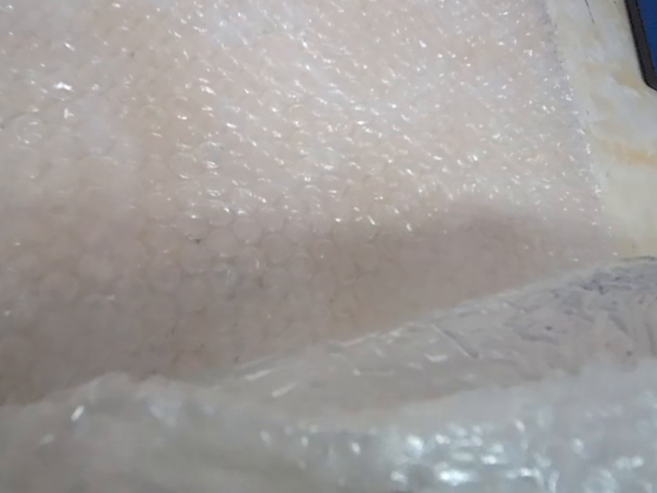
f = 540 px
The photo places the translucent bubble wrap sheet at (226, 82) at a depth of 187 millimetres.
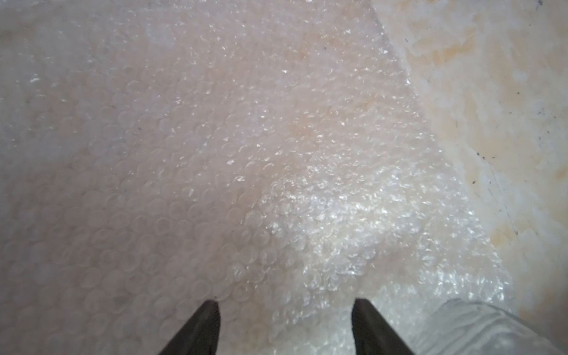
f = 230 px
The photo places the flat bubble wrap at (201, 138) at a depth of 140 millimetres.
